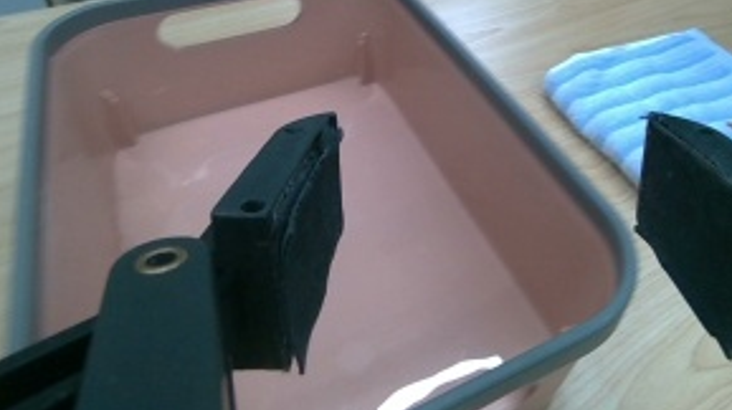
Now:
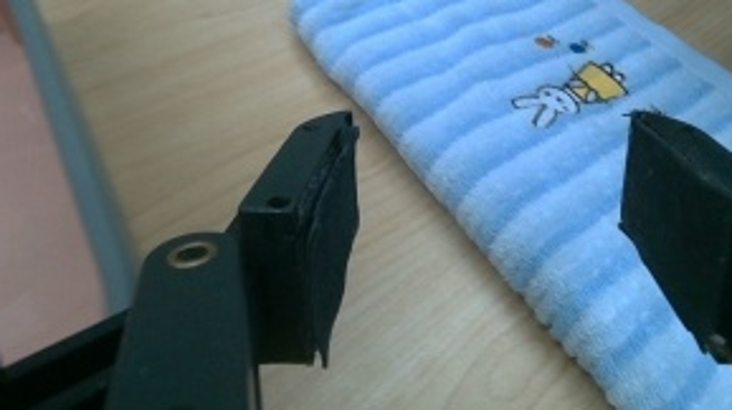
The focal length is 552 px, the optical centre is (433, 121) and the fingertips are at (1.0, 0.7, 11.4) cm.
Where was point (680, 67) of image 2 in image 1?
out of view
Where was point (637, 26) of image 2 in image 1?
out of view
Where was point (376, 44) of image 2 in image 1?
[617, 114]
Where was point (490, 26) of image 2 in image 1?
[693, 110]
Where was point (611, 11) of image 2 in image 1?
out of view
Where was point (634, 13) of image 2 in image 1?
out of view
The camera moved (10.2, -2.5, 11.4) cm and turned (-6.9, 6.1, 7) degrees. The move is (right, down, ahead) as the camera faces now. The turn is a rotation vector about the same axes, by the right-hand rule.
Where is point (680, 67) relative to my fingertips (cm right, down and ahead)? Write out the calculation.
In image 1: out of view, so can't triangulate
Depth by eye ≈ 25.4 cm
Right of the camera = (x − centre x) × depth ÷ focal length = (680 − 433) × 25.4 ÷ 552 = 11.4 cm
Down from the camera = (y − centre y) × depth ÷ focal length = (67 − 121) × 25.4 ÷ 552 = -2.5 cm
From the fingertips = (right, down, depth) − fingertips = (11.4, -2.5, 25.4) − (1.0, 0.7, 11.4) = (10.4, -3.2, 14.0) cm
Between the fingers? no
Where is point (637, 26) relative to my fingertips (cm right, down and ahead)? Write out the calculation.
In image 1: out of view, so can't triangulate
Depth by eye ≈ 27.1 cm
Right of the camera = (x − centre x) × depth ÷ focal length = (637 − 433) × 27.1 ÷ 552 = 10.0 cm
Down from the camera = (y − centre y) × depth ÷ focal length = (26 − 121) × 27.1 ÷ 552 = -4.7 cm
From the fingertips = (right, down, depth) − fingertips = (10.0, -4.7, 27.1) − (1.0, 0.7, 11.4) = (9.0, -5.4, 15.7) cm
Between the fingers? no
